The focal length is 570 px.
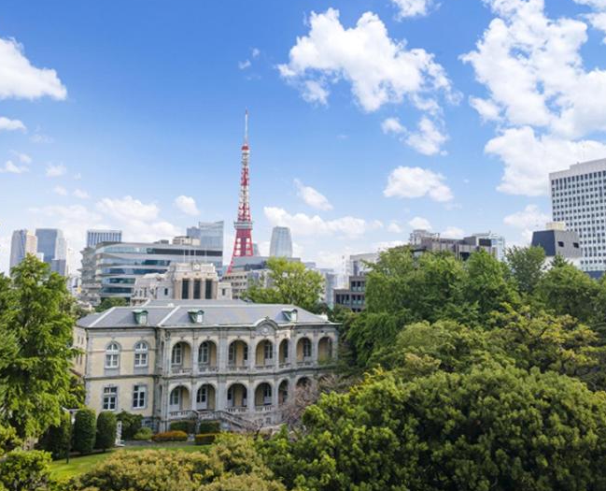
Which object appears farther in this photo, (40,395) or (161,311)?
(161,311)

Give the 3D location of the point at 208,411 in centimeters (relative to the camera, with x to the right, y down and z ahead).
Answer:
(-903, 1595, 5497)

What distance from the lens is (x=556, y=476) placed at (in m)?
22.5

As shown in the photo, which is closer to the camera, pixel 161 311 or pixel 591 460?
pixel 591 460

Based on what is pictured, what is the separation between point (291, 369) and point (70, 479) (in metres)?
41.1

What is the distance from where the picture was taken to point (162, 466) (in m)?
20.2

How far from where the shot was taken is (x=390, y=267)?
214 feet

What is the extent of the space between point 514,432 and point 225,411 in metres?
36.4

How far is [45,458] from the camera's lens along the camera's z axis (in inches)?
823

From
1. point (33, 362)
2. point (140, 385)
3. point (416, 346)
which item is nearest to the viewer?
point (33, 362)

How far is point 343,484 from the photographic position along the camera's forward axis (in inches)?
854

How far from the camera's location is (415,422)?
2402 cm

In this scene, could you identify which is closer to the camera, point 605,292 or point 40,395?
point 40,395

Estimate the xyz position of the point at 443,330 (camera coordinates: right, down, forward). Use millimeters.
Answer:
(9928, 5992, 40038)

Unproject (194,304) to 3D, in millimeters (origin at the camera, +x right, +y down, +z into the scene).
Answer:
(-11909, 6491, 63016)

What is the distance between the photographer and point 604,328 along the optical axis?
4017 cm

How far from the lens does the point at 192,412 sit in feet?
180

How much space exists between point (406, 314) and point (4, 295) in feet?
113

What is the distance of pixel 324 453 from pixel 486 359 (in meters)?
12.5

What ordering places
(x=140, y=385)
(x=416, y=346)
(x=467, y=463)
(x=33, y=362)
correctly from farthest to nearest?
(x=140, y=385) → (x=416, y=346) → (x=33, y=362) → (x=467, y=463)

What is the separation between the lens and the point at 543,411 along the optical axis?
24.2 m

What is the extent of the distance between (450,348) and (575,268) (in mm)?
23514

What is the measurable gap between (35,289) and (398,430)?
22.5m
